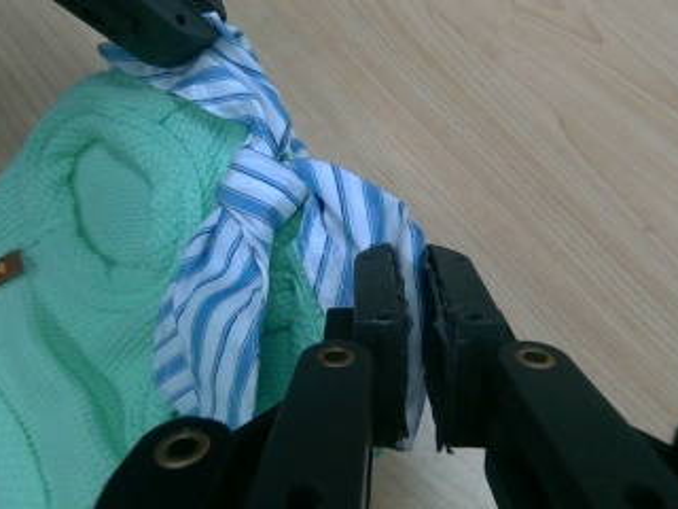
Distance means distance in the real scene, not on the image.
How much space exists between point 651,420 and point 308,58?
195 mm

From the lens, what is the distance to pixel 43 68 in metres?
0.207

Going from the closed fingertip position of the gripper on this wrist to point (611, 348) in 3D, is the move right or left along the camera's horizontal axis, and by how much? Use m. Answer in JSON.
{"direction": "right", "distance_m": 0.080}

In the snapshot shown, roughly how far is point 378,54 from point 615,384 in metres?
0.165

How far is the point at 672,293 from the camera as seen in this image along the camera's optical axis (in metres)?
0.162

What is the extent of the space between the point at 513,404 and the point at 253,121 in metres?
0.088

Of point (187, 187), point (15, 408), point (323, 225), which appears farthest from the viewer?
point (15, 408)

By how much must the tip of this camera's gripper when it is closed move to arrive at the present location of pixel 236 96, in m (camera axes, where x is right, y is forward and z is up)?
(-0.041, 0.002, 0.045)

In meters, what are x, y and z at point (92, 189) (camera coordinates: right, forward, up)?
(-0.073, 0.142, 0.019)

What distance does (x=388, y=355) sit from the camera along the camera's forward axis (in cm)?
7.3

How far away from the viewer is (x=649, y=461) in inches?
1.87

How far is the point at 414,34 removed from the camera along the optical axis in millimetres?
209

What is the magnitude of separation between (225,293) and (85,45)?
0.175 metres

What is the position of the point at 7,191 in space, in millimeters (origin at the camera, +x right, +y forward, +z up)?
(-113, 165, 21)

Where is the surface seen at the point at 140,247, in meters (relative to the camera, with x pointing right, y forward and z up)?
(-0.055, 0.131, 0.002)

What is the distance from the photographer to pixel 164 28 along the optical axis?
0.407ft

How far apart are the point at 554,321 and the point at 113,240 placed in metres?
0.147

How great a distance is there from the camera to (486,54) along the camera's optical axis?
204 millimetres

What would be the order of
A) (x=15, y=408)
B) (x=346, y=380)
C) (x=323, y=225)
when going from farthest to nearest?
(x=15, y=408)
(x=323, y=225)
(x=346, y=380)

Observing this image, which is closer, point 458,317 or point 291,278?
point 458,317

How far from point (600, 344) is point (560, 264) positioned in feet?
0.104

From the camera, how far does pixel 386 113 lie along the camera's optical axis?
194 millimetres

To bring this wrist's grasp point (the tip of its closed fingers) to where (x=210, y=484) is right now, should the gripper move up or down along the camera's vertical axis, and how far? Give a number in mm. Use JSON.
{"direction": "down", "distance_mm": 19}

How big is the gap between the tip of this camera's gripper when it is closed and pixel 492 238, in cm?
7.5

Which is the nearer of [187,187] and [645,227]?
[187,187]

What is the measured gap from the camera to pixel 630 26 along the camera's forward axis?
0.686ft

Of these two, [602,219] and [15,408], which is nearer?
[15,408]
